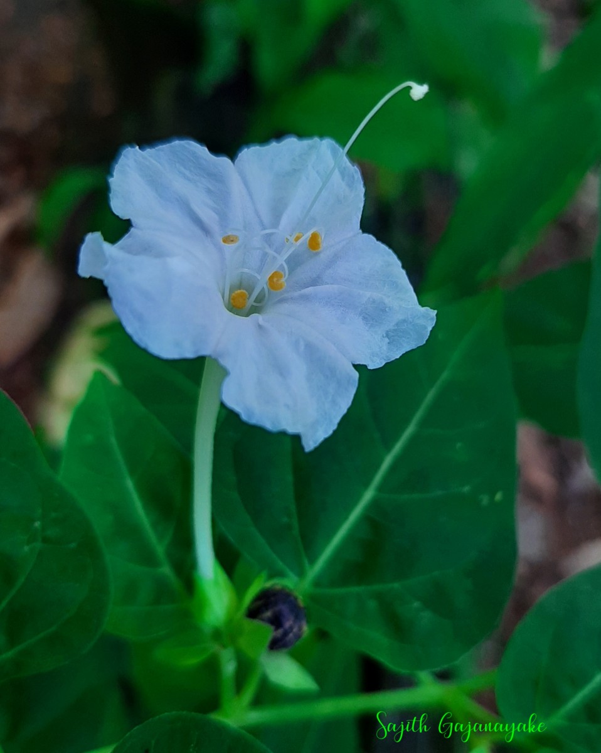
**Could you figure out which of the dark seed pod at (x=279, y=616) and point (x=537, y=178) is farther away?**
point (x=537, y=178)

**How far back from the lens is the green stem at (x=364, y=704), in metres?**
0.129

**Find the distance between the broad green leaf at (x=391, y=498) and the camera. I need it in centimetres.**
12.6

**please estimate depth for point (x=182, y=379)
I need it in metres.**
0.133

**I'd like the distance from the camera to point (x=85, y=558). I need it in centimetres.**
11.0

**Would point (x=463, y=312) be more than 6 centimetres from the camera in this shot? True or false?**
true

